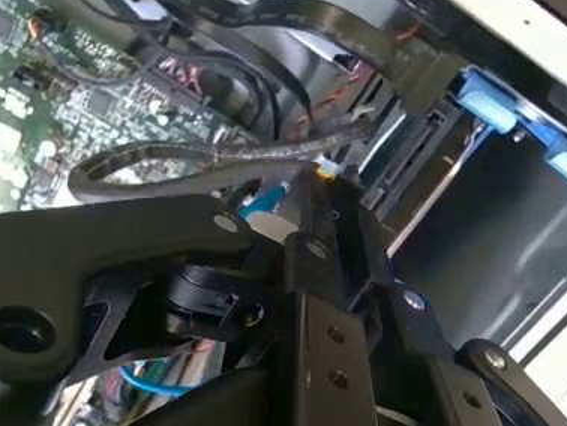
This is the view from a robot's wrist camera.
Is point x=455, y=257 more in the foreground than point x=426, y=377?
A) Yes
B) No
B) No
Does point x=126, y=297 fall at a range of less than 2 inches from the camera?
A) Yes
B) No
B) No
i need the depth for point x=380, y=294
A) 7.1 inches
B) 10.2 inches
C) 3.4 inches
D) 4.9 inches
D) 4.9 inches
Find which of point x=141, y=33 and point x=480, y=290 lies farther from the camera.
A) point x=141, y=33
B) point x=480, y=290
A) point x=141, y=33
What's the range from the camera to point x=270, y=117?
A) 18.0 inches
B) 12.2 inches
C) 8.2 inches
B) 12.2 inches
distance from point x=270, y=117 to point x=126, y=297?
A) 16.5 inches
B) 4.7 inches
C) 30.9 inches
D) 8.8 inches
D) 8.8 inches
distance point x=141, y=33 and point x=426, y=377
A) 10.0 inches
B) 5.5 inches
A) 10.0 inches
